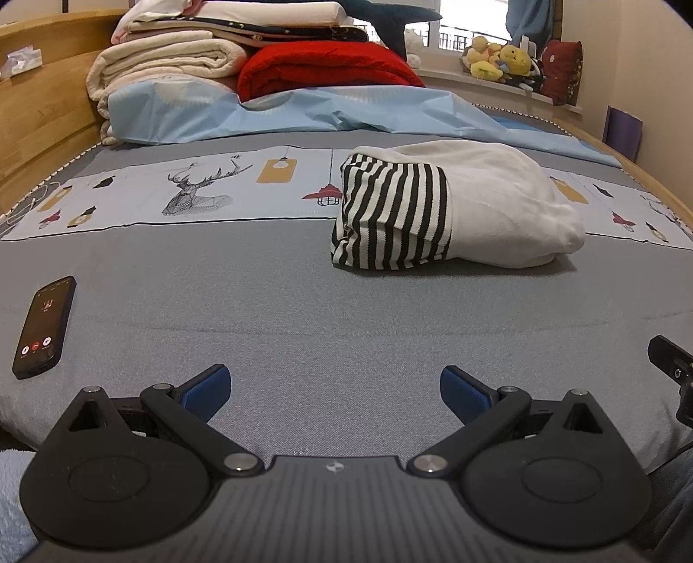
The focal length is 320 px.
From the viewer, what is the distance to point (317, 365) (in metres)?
0.264

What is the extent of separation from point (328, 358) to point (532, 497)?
0.232 meters

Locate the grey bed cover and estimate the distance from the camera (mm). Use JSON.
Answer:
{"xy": [282, 303], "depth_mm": 319}

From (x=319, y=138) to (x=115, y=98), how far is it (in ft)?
2.236

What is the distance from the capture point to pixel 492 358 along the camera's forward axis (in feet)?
0.877

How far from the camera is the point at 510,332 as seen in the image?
289 mm

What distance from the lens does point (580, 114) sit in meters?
1.135

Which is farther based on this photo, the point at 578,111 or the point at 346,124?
the point at 578,111

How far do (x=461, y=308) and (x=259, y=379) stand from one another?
208 millimetres

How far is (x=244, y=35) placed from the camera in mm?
783

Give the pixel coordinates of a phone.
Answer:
(43,329)

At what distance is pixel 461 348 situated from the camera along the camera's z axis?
0.277 m

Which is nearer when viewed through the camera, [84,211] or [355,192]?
[355,192]

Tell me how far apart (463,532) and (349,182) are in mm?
363

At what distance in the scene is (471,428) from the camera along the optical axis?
71 millimetres

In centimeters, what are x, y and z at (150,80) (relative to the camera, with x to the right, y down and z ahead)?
(-58.0, -65.2, 71.4)

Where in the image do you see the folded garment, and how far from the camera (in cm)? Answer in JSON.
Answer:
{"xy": [455, 208], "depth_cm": 33.1}

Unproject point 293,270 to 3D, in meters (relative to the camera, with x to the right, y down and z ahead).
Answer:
(-0.049, -0.023, 0.357)

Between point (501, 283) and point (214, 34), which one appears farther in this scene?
point (214, 34)

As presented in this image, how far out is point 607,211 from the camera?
1.661ft
